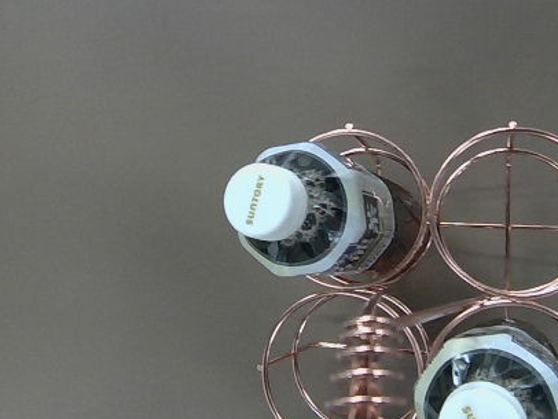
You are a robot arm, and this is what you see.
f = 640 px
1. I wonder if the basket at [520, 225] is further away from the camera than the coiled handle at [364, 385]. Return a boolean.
True
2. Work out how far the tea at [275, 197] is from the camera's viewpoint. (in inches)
Maybe 11 inches.
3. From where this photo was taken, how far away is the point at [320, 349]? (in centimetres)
I'd estimate 47 centimetres.
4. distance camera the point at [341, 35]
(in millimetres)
The depth is 476 millimetres.
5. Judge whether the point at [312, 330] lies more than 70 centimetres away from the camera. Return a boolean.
False
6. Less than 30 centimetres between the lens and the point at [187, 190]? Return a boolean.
False
